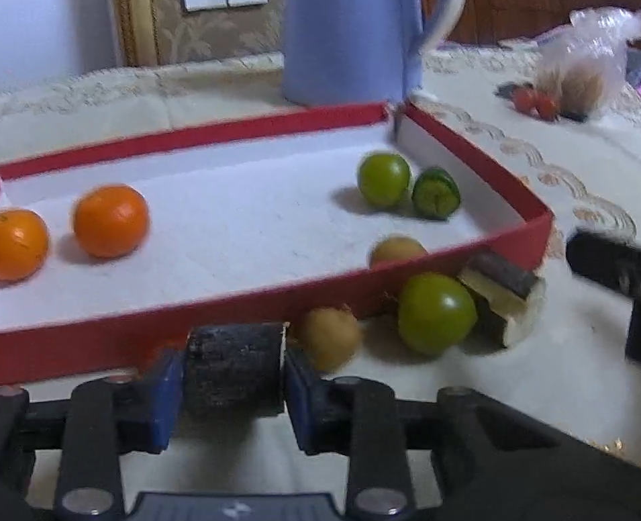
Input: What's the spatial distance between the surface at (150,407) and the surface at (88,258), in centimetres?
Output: 20 cm
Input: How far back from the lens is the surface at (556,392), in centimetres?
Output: 20 cm
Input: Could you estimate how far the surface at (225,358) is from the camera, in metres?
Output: 0.14 m
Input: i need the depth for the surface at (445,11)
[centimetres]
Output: 41 cm
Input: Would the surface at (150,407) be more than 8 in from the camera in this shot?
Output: no
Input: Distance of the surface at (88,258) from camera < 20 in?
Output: yes
